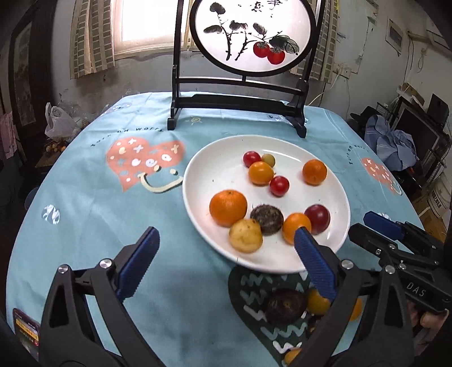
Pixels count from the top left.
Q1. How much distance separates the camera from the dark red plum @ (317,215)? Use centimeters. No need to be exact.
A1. Approximately 20 cm

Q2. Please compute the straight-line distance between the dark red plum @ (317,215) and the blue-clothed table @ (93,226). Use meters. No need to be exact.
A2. Approximately 0.30 m

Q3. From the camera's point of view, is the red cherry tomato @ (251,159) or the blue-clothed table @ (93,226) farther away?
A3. The red cherry tomato

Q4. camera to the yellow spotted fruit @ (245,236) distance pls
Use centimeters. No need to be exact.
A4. Approximately 17 cm

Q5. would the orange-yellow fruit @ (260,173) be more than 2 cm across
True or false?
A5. True

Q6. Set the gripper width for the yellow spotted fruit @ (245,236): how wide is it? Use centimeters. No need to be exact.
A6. Approximately 4 cm

